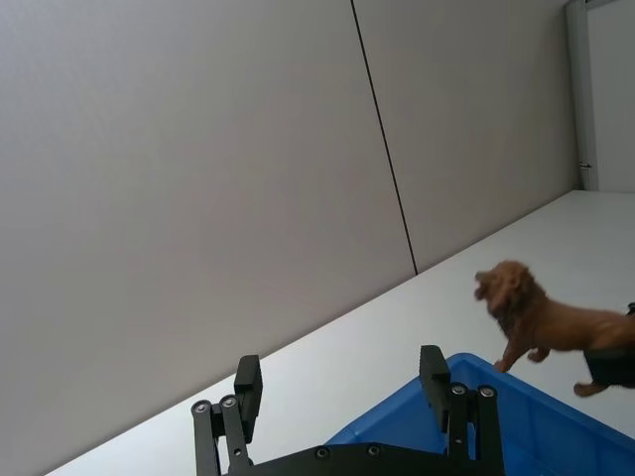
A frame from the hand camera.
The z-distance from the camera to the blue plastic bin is 29 cm.
